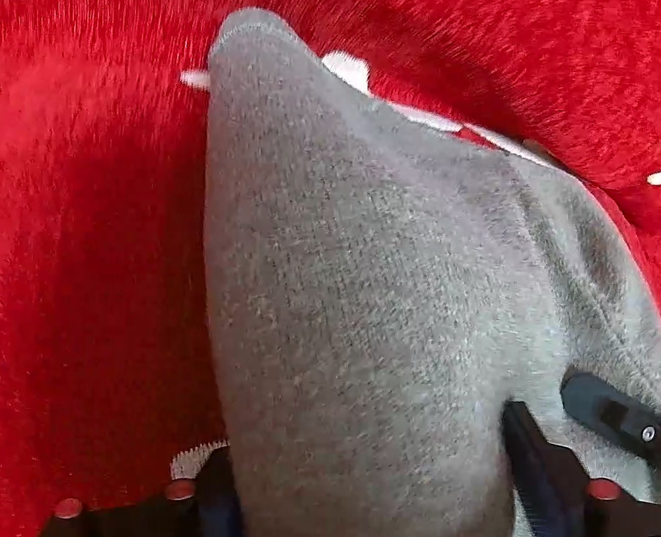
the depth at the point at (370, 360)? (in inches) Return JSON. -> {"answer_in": 3.4}
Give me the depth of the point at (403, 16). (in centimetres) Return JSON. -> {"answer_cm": 17.1}
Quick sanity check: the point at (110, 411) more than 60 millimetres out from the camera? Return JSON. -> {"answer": true}
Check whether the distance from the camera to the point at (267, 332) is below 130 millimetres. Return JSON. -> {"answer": true}
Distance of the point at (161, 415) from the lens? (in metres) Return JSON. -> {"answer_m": 0.117}
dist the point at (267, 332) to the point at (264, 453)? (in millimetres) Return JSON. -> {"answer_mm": 27}
